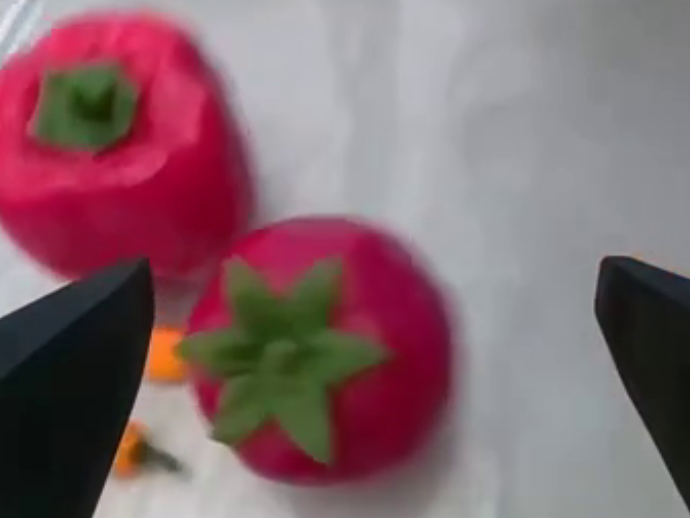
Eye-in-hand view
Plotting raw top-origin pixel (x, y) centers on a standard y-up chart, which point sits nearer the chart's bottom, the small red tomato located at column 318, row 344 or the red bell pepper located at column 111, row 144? the red bell pepper
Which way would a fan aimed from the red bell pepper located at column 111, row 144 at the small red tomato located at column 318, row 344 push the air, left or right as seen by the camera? right
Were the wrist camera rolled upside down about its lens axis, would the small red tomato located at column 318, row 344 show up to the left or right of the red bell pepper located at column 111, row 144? left
